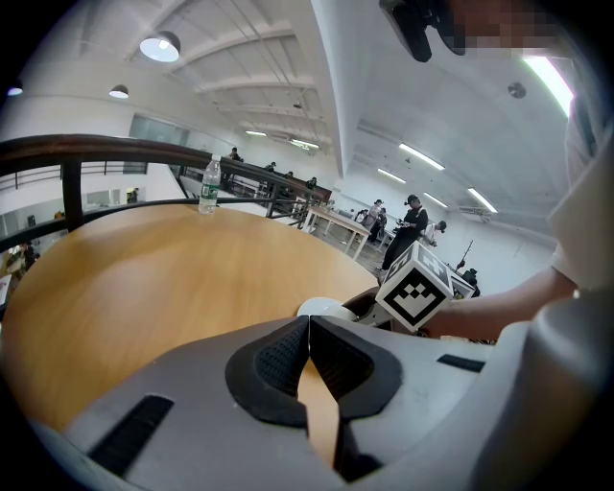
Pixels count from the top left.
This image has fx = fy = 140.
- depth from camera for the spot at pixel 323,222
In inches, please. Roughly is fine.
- 169 inches
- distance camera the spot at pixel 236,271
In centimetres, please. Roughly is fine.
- 29 centimetres
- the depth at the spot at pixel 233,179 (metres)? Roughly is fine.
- 4.17 metres
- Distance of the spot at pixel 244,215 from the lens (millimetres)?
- 647 millimetres
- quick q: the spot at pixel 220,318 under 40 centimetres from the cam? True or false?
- true
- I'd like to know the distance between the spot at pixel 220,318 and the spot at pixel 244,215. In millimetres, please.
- 553 millimetres
